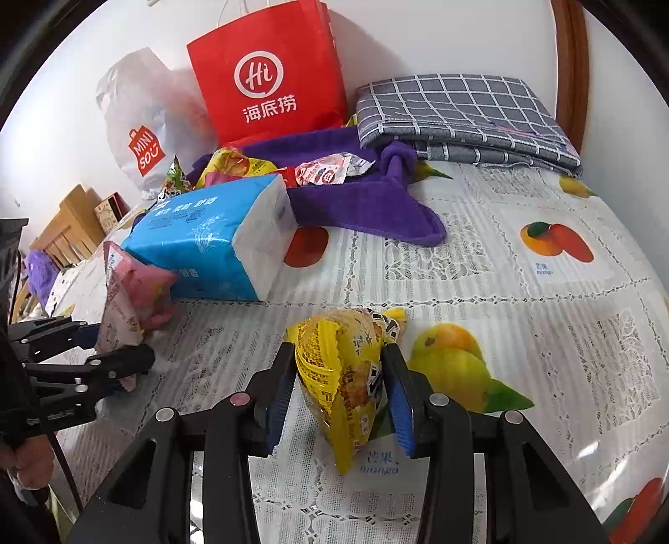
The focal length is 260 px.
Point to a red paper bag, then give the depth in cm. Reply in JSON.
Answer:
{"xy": [272, 75], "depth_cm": 28.6}

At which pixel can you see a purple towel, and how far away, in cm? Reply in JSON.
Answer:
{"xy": [368, 205], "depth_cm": 19.3}

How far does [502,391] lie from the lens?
4.07 inches

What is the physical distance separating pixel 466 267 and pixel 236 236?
151 mm

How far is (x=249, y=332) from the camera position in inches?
6.23

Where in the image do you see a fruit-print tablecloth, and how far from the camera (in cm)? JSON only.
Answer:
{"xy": [522, 314], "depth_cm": 12.9}

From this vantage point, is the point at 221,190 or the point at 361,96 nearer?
the point at 221,190

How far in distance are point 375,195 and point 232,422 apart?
0.175 m

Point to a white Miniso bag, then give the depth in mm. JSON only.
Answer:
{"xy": [141, 138], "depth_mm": 328}

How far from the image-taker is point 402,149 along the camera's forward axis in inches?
9.02

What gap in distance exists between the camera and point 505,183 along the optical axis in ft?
0.772

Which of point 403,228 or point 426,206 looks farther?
point 426,206

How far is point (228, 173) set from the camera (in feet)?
0.905

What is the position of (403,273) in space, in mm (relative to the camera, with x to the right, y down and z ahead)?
(43, -7, 170)

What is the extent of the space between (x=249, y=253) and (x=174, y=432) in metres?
0.118

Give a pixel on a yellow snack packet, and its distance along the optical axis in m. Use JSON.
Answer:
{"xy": [343, 376], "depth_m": 0.084}

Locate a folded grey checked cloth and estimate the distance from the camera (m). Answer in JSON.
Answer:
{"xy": [460, 117], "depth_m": 0.275}

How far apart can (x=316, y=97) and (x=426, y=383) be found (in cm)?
39.9

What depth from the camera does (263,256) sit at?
171 mm

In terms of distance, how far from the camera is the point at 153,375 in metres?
0.142

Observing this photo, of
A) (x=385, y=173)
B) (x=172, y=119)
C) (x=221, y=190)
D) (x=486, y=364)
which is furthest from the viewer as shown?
(x=172, y=119)

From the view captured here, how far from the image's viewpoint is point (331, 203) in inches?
8.04

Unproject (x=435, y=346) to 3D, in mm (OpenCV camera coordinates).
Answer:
(52, 33, 130)
